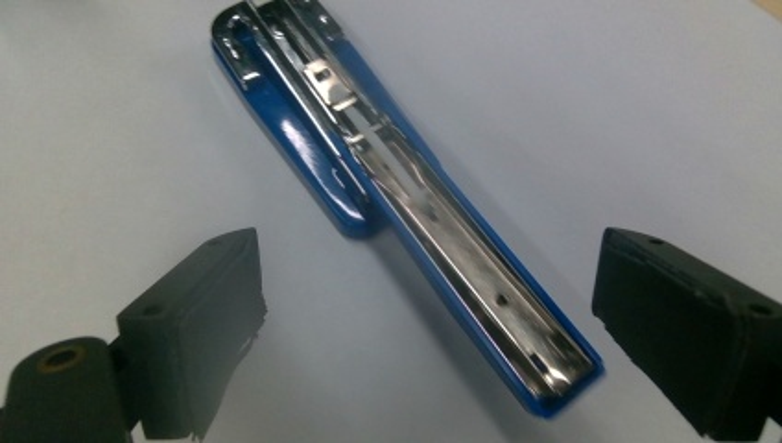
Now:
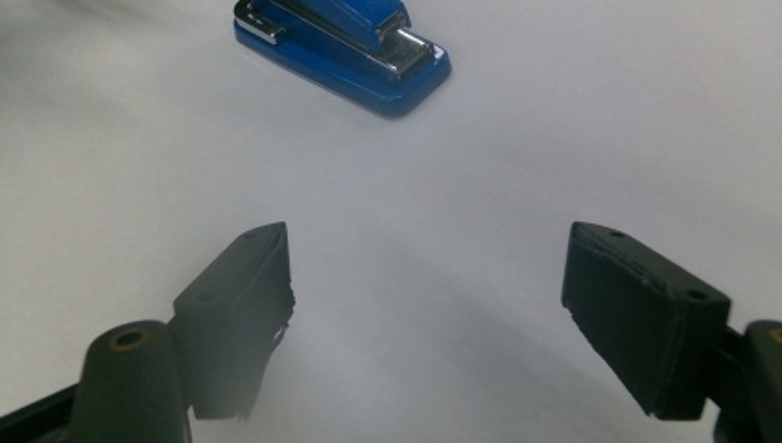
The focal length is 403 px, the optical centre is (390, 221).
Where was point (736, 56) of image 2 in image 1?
out of view
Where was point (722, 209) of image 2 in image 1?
out of view
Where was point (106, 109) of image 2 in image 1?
[41, 119]
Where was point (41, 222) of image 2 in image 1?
out of view
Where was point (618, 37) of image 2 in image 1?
[660, 200]
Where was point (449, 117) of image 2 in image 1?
hidden
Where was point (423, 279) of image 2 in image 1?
out of view
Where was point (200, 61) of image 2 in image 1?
[164, 80]
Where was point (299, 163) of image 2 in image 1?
hidden
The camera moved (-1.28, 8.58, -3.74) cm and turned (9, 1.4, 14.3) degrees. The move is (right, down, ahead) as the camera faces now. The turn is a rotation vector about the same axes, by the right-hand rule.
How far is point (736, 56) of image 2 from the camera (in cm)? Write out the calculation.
Same point in image 1: out of view, so can't triangulate
Depth by eye ≈ 19.2 cm
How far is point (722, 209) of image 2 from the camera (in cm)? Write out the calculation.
Same point in image 1: out of view, so can't triangulate
Depth by eye ≈ 15.2 cm
